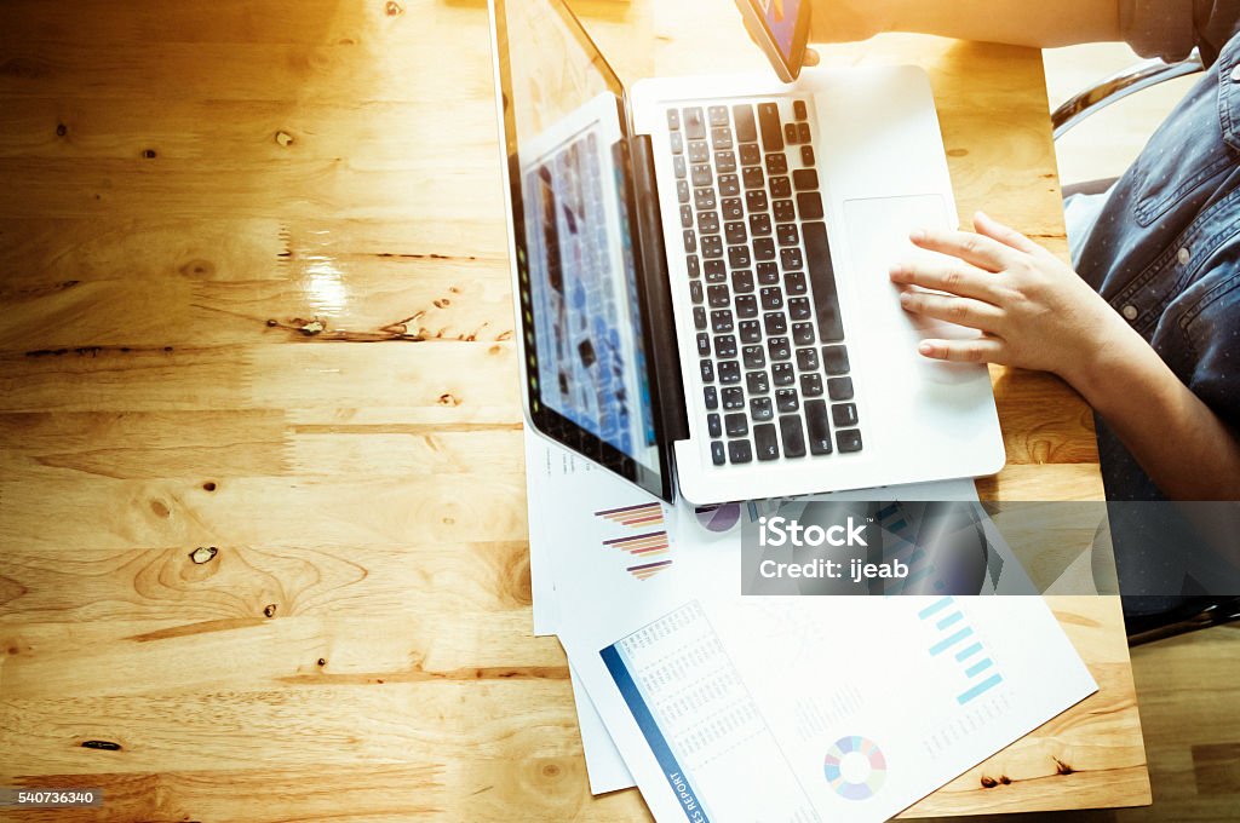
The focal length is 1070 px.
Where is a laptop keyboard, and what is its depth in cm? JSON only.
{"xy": [762, 285], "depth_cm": 79.8}
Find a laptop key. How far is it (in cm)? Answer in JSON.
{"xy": [822, 281], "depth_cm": 79.5}
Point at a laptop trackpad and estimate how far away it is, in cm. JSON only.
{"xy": [891, 249], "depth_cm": 80.5}
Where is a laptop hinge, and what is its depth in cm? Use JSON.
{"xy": [658, 295], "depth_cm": 79.3}
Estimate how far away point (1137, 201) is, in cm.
88.5
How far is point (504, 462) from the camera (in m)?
0.80
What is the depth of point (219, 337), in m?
0.81
